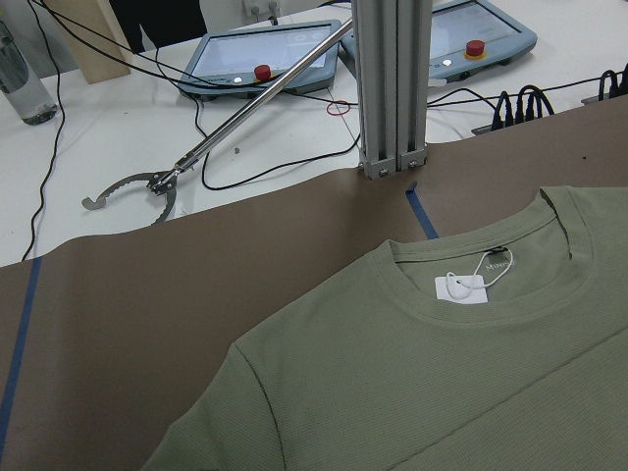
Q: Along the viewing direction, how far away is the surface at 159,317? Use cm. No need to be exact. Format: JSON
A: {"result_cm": 42}
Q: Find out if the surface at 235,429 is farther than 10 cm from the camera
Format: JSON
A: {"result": true}
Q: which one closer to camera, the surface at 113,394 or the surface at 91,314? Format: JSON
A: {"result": "surface at 113,394"}
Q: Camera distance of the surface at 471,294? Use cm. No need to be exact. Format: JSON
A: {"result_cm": 38}
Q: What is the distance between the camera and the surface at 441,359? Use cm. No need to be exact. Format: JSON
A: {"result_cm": 35}
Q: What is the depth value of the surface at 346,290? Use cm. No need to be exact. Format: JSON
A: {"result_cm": 40}
